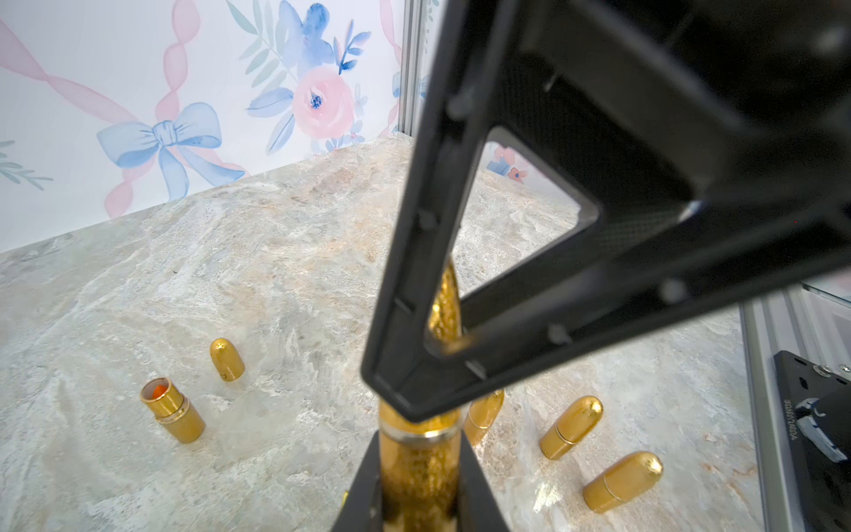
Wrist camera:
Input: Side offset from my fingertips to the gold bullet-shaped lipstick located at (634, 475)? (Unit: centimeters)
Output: right: 13.5 cm
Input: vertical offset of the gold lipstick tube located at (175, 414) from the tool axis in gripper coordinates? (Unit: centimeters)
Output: down: 8.5 cm
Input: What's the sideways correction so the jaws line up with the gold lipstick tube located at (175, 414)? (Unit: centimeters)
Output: left: 16.5 cm
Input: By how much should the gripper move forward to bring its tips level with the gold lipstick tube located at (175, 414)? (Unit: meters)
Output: 0.077 m
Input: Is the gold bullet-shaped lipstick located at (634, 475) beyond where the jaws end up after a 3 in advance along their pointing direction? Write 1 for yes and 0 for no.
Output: 0
